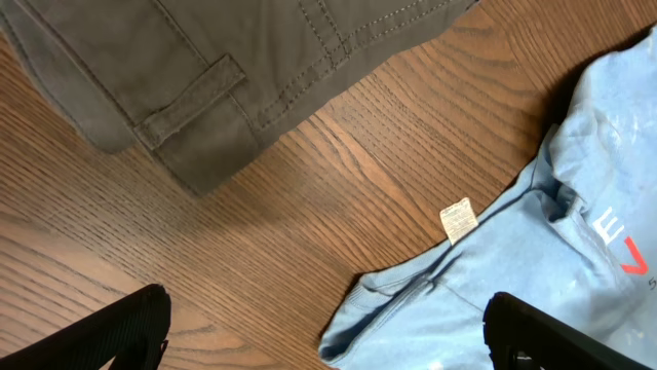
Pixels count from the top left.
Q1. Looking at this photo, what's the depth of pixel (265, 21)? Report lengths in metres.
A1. 0.129m.

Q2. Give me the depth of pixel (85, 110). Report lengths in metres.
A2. 0.138m.

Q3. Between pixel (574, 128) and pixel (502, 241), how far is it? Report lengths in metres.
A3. 0.098m.

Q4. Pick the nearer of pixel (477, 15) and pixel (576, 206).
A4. Pixel (477, 15).

